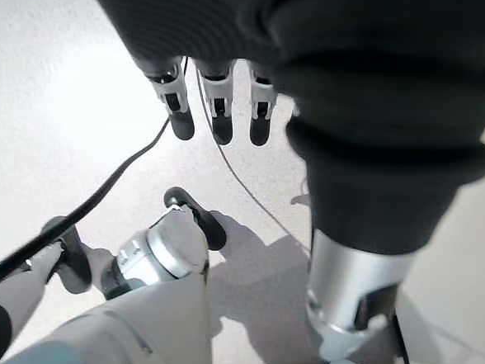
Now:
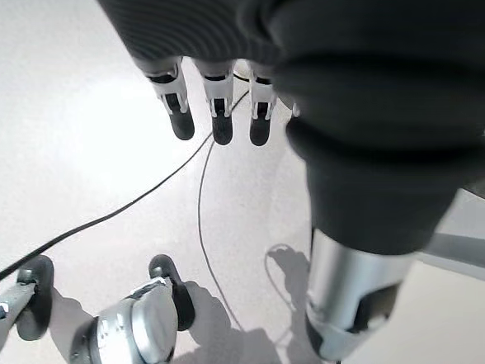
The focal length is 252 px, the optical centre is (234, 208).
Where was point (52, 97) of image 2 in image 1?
[0, 47]
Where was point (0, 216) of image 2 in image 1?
[4, 190]
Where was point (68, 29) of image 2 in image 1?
out of view
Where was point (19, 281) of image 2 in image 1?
[47, 243]
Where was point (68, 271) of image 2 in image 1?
[89, 225]
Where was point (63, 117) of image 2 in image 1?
[20, 66]
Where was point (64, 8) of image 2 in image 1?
out of view
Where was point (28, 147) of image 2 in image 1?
out of view
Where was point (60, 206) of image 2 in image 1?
[56, 164]
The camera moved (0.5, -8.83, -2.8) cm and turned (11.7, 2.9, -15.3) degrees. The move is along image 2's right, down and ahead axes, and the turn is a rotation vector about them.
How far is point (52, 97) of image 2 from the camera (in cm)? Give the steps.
In image 1: (0, 47)
Lens distortion: small
With the camera's turn undone = (0, 47) rotated by (-11.7, -2.9, 15.3) degrees = (47, 56)
Disparity in y = 56 − 97 = -41 px
Pixels from centre = 56 − 208 = -152 px
Depth = (focal length × move down − pixels from centre × move ahead) / disparity = (252 × (-8.83) − (-152) × (-2.8)) / (-41) = (-2225.16 − 425.6) / (-41) = -2650.76 / (-41) = 64.7 cm
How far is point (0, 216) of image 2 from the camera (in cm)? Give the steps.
In image 1: (4, 190)
Lens distortion: too large to triangulate
Depth ≈ 63.3 cm
